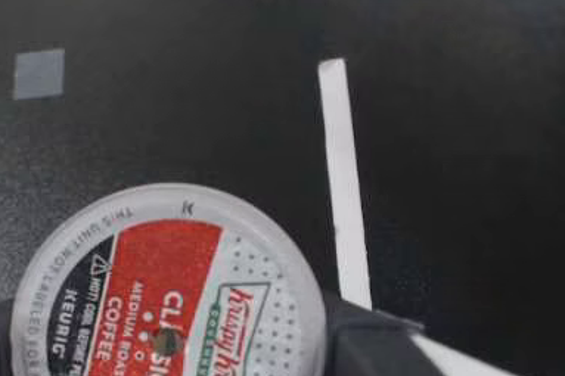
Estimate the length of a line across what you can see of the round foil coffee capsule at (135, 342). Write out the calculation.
Actual span ≈ 3.7 cm
Opposite edges: (12, 342), (325, 342)
Span in the image = 325 − 12 = 313 px
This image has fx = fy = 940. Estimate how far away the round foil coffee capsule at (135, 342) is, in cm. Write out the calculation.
Distance from the camera = focal length × actual span / span in the image = 940 × 3.7 / 313 = 11.1 cm
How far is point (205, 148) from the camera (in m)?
0.315
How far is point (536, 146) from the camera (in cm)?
29.7
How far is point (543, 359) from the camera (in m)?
0.268
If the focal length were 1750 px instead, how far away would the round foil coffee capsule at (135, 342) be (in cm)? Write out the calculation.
Distance from the camera = focal length × actual span / span in the image = 1750 × 3.7 / 313 = 20.7 cm
